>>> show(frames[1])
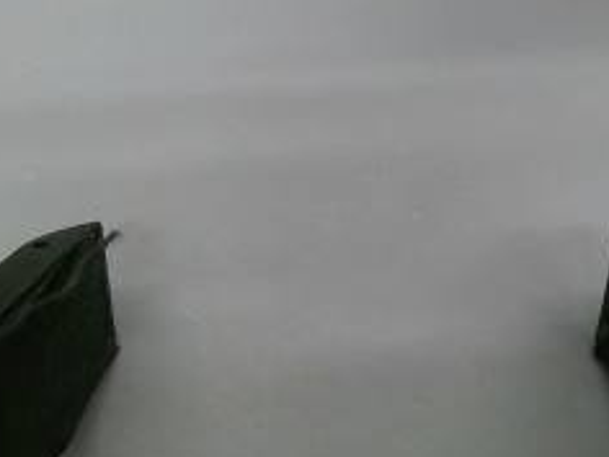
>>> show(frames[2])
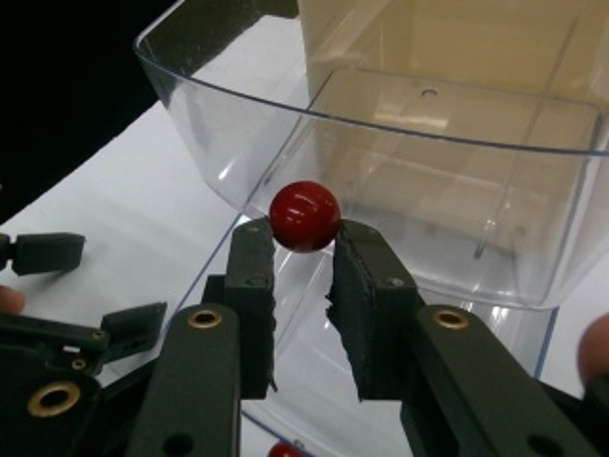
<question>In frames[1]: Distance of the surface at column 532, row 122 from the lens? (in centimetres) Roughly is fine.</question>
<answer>12 cm</answer>
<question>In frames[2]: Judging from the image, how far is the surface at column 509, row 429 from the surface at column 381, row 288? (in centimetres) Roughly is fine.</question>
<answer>3 cm</answer>
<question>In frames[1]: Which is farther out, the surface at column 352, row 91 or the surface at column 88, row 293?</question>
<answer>the surface at column 352, row 91</answer>
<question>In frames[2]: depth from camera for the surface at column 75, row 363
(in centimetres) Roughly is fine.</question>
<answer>17 cm</answer>
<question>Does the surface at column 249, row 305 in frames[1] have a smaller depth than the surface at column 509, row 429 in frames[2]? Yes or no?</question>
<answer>no</answer>
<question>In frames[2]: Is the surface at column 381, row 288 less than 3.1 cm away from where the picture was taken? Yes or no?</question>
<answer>no</answer>
